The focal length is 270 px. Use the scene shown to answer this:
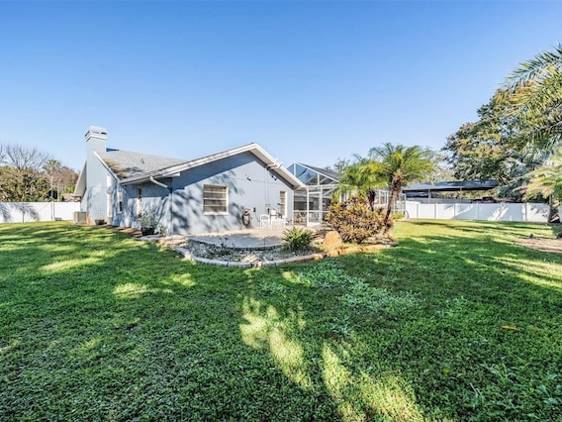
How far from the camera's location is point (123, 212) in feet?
48.7

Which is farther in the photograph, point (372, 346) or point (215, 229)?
point (215, 229)

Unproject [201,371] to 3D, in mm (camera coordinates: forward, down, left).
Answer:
(2406, 1475, 738)

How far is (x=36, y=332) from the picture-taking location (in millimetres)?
3018

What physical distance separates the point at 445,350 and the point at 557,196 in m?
16.3

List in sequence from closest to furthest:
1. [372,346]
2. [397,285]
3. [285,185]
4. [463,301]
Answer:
[372,346] → [463,301] → [397,285] → [285,185]

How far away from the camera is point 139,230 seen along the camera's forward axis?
13.1m

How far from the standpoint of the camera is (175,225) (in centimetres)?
1102

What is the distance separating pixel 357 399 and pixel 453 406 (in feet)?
2.35

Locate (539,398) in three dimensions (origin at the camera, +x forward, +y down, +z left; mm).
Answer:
(2186, 1485, -2042)

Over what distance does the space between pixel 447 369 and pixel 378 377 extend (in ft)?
2.28

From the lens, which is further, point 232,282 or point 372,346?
point 232,282

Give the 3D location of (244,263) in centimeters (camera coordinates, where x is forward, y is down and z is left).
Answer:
(634, 125, 89)

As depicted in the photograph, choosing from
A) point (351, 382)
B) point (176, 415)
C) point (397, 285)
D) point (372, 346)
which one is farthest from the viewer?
point (397, 285)

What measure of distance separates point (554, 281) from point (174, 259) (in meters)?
8.18

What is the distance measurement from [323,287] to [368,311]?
1108mm

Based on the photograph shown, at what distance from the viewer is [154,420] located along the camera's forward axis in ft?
6.17

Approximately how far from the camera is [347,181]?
12.2 metres

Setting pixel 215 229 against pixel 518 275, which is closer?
pixel 518 275

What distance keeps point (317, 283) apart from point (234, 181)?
9.07 m

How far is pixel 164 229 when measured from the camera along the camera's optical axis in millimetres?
11097

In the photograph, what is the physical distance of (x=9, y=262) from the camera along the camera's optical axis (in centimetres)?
622

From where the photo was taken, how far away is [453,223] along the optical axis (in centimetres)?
1985
